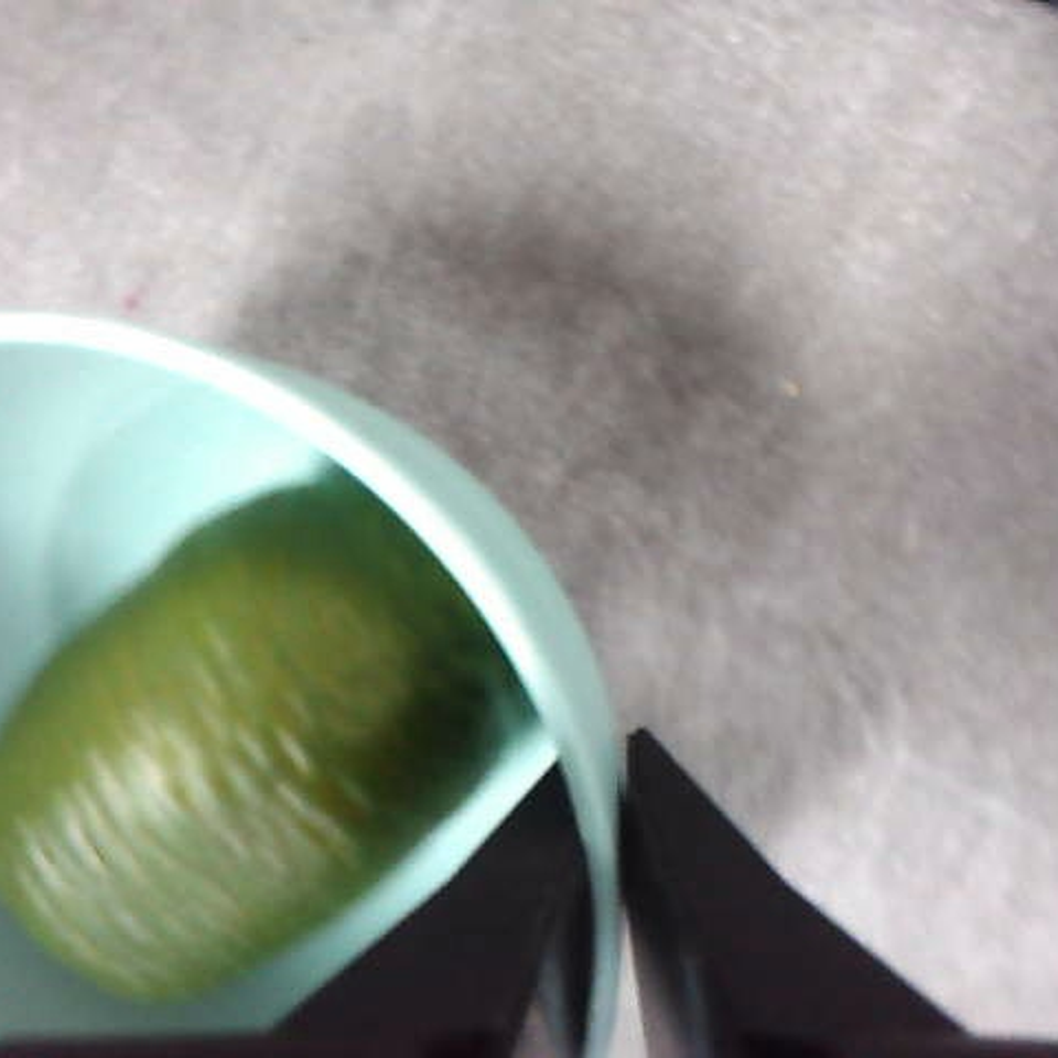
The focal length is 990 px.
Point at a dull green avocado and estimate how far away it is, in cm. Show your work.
Pixel: (241, 743)
Edges: (110, 607), (361, 891)
Size in pixels = √((361 - 110)² + (891 - 607)²) = 379 px
Physical size ≈ 4.3 cm
Distance from the camera = focal length × physical size / size in pixels = 990 × 4.3 / 379 = 11.2 cm
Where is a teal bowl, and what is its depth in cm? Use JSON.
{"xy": [65, 446], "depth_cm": 13.0}
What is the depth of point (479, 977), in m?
0.072
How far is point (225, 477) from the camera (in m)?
0.137
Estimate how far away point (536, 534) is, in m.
0.151
